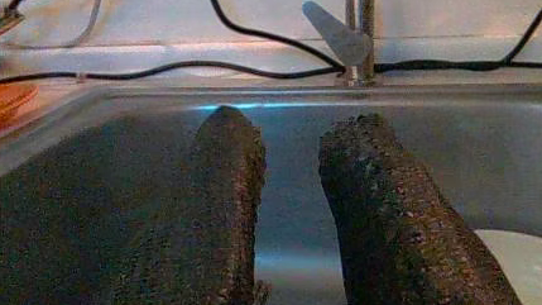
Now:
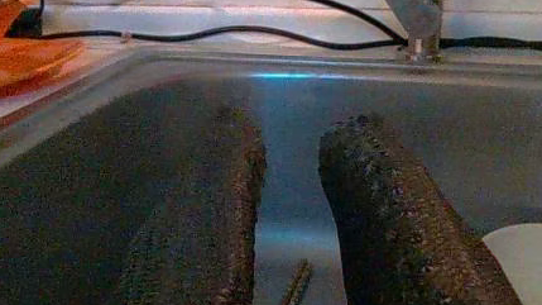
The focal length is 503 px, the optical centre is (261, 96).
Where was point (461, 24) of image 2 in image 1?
[391, 50]
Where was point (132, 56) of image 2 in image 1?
[86, 95]
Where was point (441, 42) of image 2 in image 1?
[375, 67]
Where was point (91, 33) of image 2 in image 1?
[47, 75]
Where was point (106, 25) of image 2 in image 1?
[61, 67]
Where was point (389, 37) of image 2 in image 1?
[328, 65]
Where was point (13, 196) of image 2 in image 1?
out of view
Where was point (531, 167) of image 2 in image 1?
[460, 178]
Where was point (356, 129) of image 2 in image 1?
on the gripper
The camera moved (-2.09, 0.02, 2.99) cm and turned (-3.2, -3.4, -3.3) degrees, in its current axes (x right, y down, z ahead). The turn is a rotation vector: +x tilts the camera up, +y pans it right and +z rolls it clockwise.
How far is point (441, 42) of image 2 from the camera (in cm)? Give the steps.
Same point in image 1: (375, 67)
Lens distortion: small
With the camera's turn undone = (375, 67) rotated by (3.2, 3.4, 3.3) degrees = (410, 46)
Shift in x = 410 - 441 = -31 px
Pixels from centre = 410 - 261 = 149 px
Depth = (focal length × move right - pixels from centre × move ahead) / shift = (503 × (-2.09) - 149 × 2.99) / (-31) = (-1051.27 - 445.51) / (-31) = -1496.78 / (-31) = 48.3 cm
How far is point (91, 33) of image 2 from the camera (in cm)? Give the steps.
Same point in image 1: (47, 75)
Lens distortion: small
With the camera's turn undone = (47, 75) rotated by (3.2, 3.4, 3.3) degrees = (83, 36)
Shift in x = 83 - 91 = -8 px, too small to triangulate
Depth ≈ 53.5 cm
